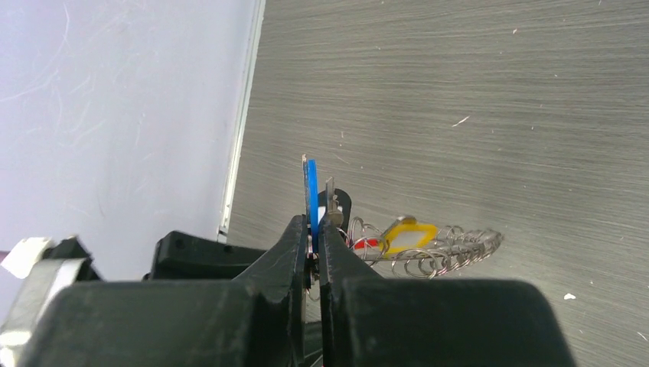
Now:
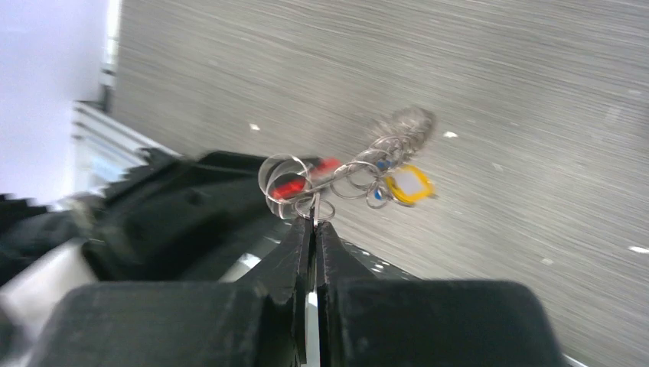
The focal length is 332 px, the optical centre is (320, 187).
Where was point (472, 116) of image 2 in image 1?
[589, 277]
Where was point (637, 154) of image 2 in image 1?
out of view
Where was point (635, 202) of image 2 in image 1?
out of view
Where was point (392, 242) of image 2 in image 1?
out of view
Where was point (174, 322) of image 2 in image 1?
on the gripper
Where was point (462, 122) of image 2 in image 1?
[578, 283]
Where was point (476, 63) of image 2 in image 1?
[578, 222]
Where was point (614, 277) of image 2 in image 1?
out of view
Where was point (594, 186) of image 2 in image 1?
out of view
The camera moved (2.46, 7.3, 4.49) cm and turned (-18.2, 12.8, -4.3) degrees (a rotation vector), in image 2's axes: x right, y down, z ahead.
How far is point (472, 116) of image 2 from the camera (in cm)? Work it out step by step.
In image 1: (589, 277)
Lens distortion: small
Without the rotation = (589, 277) rotated by (18.2, -12.8, 4.3) degrees = (474, 179)
Disparity in y = 179 - 116 = 63 px
Pixels from centre = 179 - 187 = -8 px
Depth = (focal length × move down - pixels from centre × move ahead) / disparity = (332 × 7.3 - (-8) × 4.49) / 63 = (2423.6 - (-35.92)) / 63 = 2459.52 / 63 = 39.0 cm
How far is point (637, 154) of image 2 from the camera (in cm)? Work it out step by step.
In image 1: out of view, so can't triangulate
Depth ≈ 33.0 cm
